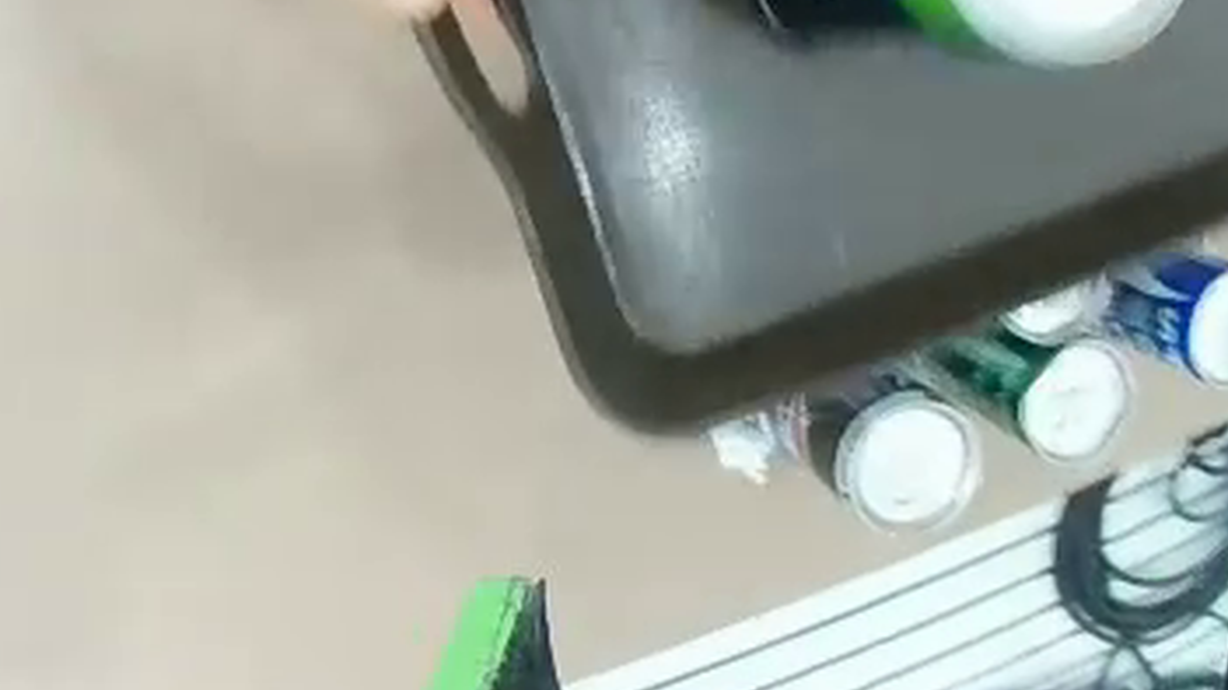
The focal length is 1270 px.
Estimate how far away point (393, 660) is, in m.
0.574
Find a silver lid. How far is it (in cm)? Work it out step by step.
Pixel: (904, 467)
Endpoints: (877, 527), (939, 402)
Apparent span = √((939 − 877)² + (527 − 402)²) = 140 px
True span ≈ 5.3 cm
Distance = focal length × true span ÷ apparent span = 1270 × 5.3 ÷ 140 = 48.1 cm
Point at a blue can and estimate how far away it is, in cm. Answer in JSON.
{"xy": [1201, 316], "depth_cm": 49.0}
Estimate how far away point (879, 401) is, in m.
0.462
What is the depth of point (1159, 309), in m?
0.510
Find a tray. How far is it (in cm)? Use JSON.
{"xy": [774, 222], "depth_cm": 41.9}
